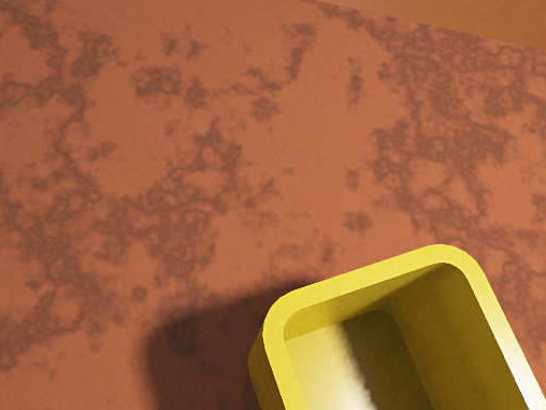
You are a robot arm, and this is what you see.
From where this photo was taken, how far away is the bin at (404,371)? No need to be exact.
Its depth is about 27 cm.
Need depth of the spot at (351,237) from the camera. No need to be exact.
The spot at (351,237) sits about 29 cm away.
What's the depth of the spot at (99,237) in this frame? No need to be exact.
It's roughly 28 cm from the lens.
